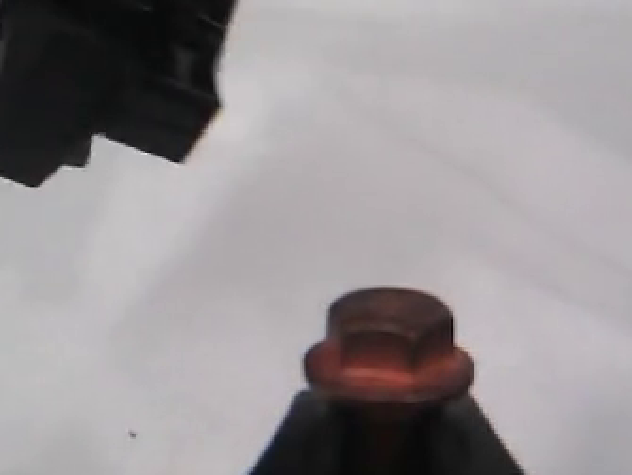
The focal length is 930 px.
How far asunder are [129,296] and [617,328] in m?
0.226

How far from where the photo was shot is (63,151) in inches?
9.31

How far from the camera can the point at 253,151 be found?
1.548ft

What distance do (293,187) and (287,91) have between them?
2.54 inches

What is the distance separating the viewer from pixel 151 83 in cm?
22.2

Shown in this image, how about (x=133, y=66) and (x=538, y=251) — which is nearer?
(x=133, y=66)

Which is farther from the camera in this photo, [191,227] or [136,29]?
[191,227]

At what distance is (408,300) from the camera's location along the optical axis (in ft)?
0.353

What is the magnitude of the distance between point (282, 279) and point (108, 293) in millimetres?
77

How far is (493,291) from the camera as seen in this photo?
43.7cm

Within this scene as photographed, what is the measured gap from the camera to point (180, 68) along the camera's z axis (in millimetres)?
225

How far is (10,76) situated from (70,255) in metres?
0.217

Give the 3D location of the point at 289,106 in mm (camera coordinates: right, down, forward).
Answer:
(-14, -69, 491)

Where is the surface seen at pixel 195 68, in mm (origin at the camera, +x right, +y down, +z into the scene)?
(-29, -41, 227)

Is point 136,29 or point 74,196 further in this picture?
point 74,196

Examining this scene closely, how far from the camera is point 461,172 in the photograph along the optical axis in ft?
1.555

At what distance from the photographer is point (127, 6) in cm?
22.1

